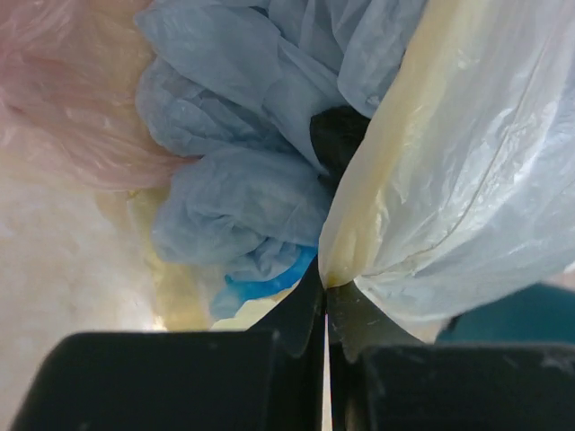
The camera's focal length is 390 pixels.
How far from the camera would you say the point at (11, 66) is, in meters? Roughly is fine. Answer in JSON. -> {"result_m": 0.21}
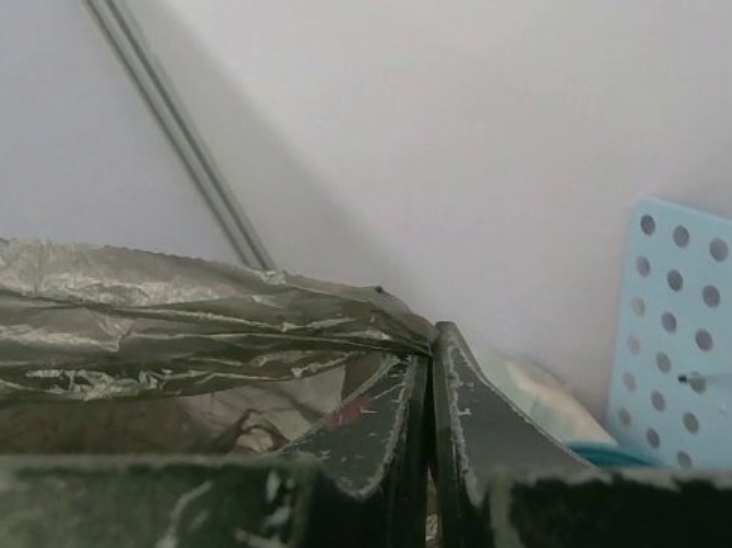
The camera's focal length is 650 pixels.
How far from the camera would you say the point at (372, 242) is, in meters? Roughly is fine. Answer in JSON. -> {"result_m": 0.86}
